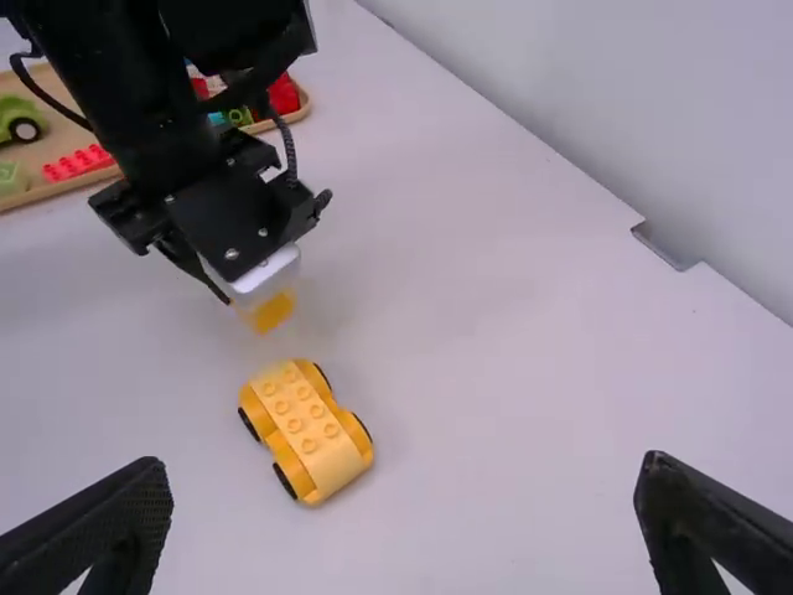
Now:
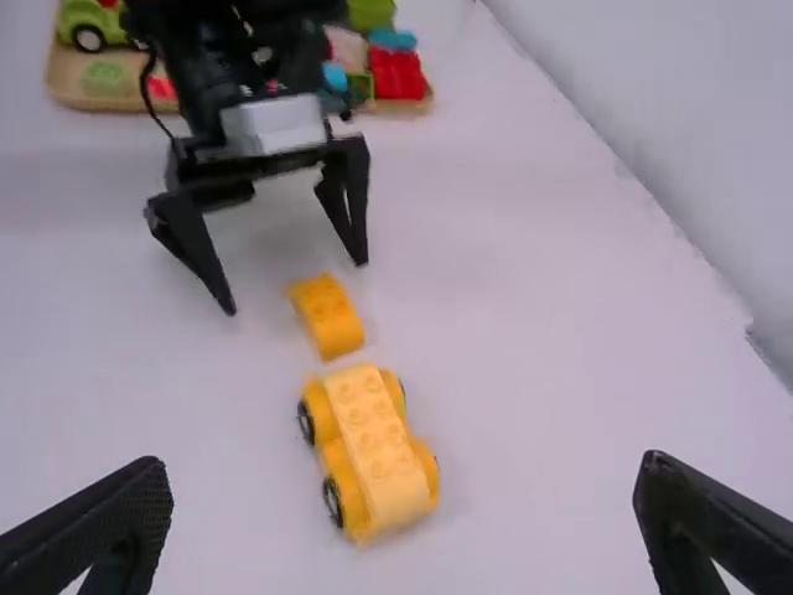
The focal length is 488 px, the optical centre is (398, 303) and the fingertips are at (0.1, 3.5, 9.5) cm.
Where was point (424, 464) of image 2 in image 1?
[348, 429]
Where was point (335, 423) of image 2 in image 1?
[269, 416]
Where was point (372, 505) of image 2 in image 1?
[311, 474]
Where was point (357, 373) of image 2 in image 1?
[276, 370]
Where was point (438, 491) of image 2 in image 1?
[370, 451]
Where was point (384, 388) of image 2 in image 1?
[302, 376]
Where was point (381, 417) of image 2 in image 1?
[303, 400]
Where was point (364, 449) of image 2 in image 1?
[293, 431]
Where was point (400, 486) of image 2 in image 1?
[330, 453]
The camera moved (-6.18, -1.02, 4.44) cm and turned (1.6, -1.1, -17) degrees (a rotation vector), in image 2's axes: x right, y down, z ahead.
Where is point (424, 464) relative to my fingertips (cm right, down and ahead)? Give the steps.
Match in image 1: (348, 429)
Lens distortion: small
Corrected for the turn = (348, 429) rotated by (-1.6, 1.1, 17) degrees = (320, 424)
Shift in x = 320 - 424 = -104 px
Pixels from centre = 320 - 398 = -78 px
Depth = (focal length * move right - pixels from centre * move ahead) / shift = (488 * (-6.18) - (-78) * 4.44) / (-104) = (-3015.84 - (-346.32)) / (-104) = -2669.52 / (-104) = 25.7 cm
Right of the camera = (x - centre x) * depth / focal length = (424 - 398) * 25.7 / 488 = 1.4 cm
Down from the camera = (y - centre y) * depth / focal length = (464 - 303) * 25.7 / 488 = 8.5 cm
Offset = (right, down, depth) - fingertips = (1.4, 8.5, 25.7) - (0.1, 3.5, 9.5) = (1.3, 5.0, 16.2) cm
Between the fingers? no
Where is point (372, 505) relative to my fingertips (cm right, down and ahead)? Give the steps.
Match in image 1: (311, 474)
Lens distortion: small
Corrected for the turn = (311, 474) rotated by (-1.6, 1.1, 17) degrees = (271, 457)
Shift in x = 271 - 372 = -101 px
Pixels from centre = 271 - 398 = -127 px
Depth = (focal length * move right - pixels from centre * move ahead) / shift = (488 * (-6.18) - (-127) * 4.44) / (-101) = (-3015.84 - (-563.88)) / (-101) = -2451.96 / (-101) = 24.3 cm
Right of the camera = (x - centre x) * depth / focal length = (372 - 398) * 24.3 / 488 = -1.3 cm
Down from the camera = (y - centre y) * depth / focal length = (505 - 303) * 24.3 / 488 = 10.1 cm
Offset = (right, down, depth) - fingertips = (-1.3, 10.1, 24.3) - (0.1, 3.5, 9.5) = (-1.4, 6.6, 14.8) cm
Between the fingers? no
